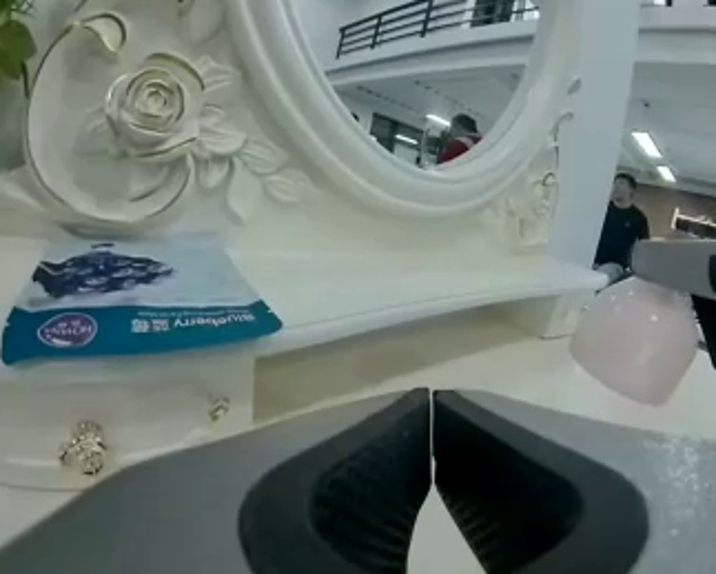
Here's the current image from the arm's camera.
Of the point at (499, 349) and the pink container located at (639, 335), the lower depth value goes to the pink container located at (639, 335).
In the depth comparison of the point at (661, 16) and the point at (646, 251), the closer one is the point at (646, 251).
The point at (282, 273) lies at roughly 244 mm from the camera.
The camera is separated from the point at (710, 426) by 228 mm.
Out of the point at (477, 369) and the point at (182, 120), closest to the camera is the point at (182, 120).
